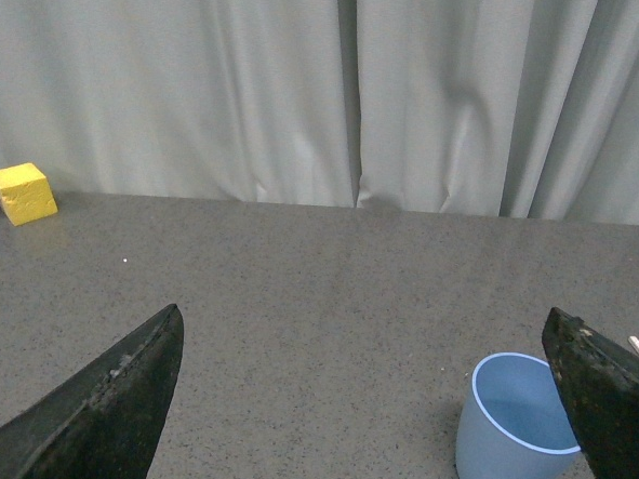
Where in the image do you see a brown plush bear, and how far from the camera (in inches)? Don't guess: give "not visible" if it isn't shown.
not visible

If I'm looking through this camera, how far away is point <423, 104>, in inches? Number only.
23.9

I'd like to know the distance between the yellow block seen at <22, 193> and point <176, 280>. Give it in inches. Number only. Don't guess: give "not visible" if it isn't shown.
10.6

